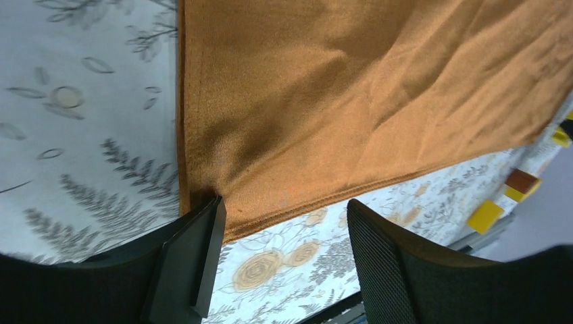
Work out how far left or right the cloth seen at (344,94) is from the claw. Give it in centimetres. 3.3 centimeters to the right
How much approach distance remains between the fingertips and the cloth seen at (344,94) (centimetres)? around 4.7 centimeters
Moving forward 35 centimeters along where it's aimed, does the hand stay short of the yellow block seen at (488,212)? no
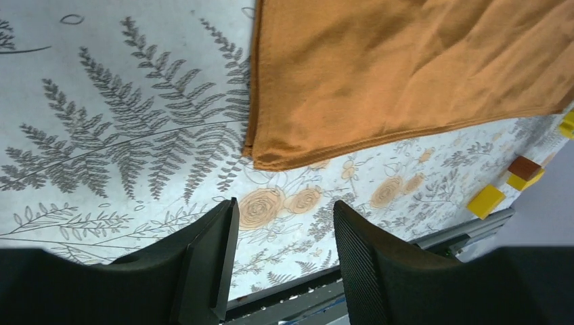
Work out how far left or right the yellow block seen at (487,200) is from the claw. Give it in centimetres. 31.1 centimeters to the right
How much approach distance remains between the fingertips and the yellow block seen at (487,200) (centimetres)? around 16.7 centimeters
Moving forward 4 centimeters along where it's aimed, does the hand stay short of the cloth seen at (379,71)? yes
